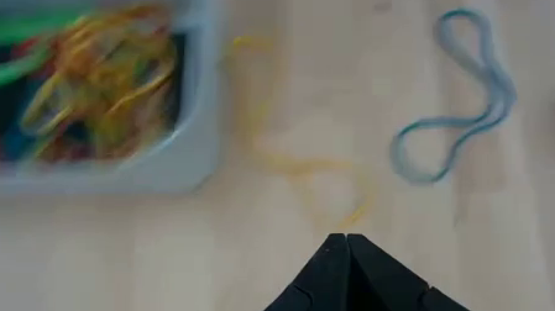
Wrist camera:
> what is distance of the spot at pixel (492, 154) to the camera
Maybe 9.2 inches.
> Could you estimate how far the spot at pixel (146, 66) is from the camera?
About 9.5 inches from the camera.
> From where this photo was taken, how far away is the spot at pixel (265, 57)?
10.5 inches from the camera.
> Estimate how far from the lens the spot at pixel (207, 185) is.
Its depth is about 9.4 inches.
> Compute the depth difference, the spot at pixel (345, 32) minus the spot at pixel (502, 270).
2.3 inches behind.
